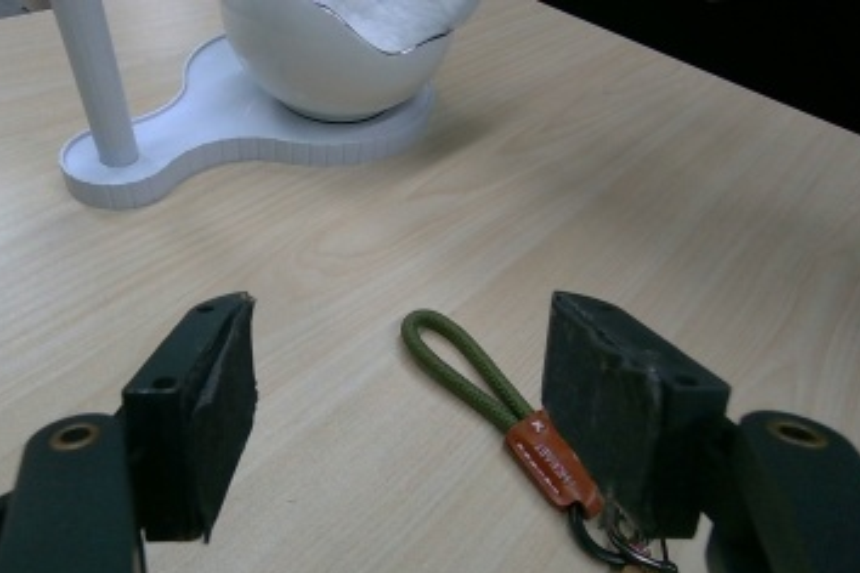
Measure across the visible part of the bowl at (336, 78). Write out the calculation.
Actual span ≈ 10.9 cm
Edges: (228, 41), (423, 83)
Span in the image = √((423 − 228)² + (83 − 41)²) = 199 px
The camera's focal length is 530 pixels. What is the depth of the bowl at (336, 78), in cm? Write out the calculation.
Depth = focal length × actual span ÷ span in the image = 530 × 10.9 ÷ 199 = 29.0 cm
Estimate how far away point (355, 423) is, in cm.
20.4
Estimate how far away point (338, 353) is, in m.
0.225
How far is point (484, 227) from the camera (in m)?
0.293
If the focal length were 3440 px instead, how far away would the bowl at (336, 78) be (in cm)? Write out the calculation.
Depth = focal length × actual span ÷ span in the image = 3440 × 10.9 ÷ 199 = 188.4 cm
